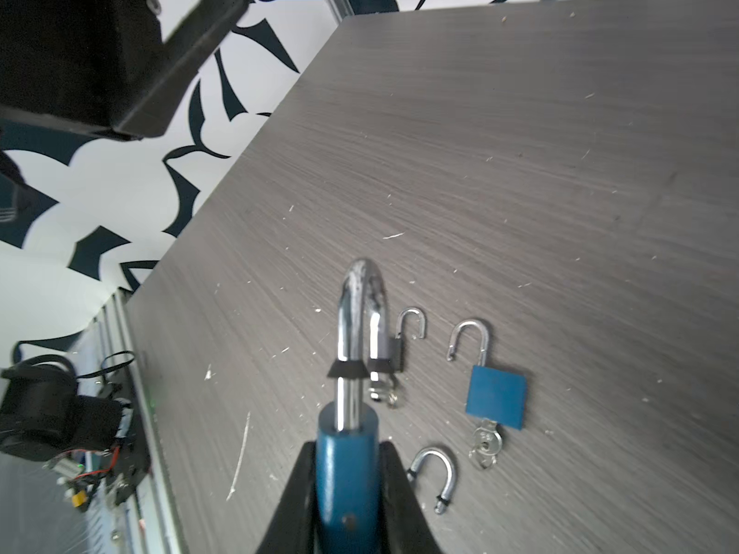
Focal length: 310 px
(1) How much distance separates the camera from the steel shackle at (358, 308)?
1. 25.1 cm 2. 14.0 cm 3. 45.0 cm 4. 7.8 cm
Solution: 4
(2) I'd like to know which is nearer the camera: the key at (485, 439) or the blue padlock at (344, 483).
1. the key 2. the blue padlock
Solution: 2
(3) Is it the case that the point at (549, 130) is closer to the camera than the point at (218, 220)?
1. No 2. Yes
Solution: 2
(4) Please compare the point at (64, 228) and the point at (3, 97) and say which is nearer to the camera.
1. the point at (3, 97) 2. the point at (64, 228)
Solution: 1
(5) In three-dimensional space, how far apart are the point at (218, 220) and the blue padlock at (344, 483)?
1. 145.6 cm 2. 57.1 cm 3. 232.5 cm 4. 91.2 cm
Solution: 2
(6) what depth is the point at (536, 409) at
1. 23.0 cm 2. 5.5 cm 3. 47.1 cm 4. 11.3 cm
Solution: 1
